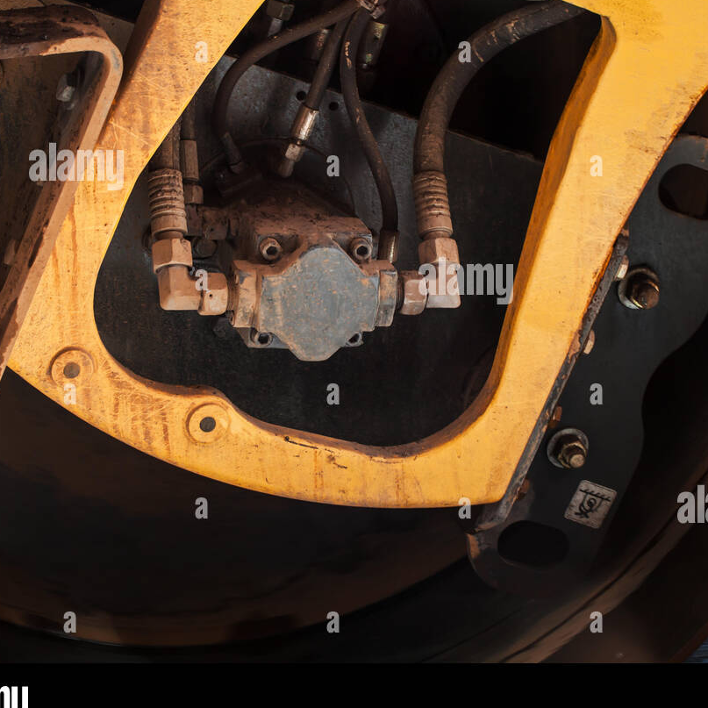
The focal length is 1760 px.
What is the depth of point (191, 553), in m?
2.129
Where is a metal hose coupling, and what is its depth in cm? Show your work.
Pixel: (436, 239)
Endpoints: (427, 171), (444, 307)
Size in the image = √((444 - 427)² + (307 - 171)²) = 137 px
Real size ≈ 13.9 cm
Depth = focal length × real size / size in the image = 1760 × 13.9 / 137 = 178.6 cm
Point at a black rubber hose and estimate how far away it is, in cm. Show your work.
Pixel: (453, 93)
Endpoints: (418, 230), (534, 2)
Size in the image = √((534 - 418)² + (230 - 2)²) = 256 px
Real size ≈ 26.2 cm
Depth = focal length × real size / size in the image = 1760 × 26.2 / 256 = 180.1 cm
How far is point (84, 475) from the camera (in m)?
2.093
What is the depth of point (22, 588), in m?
2.031
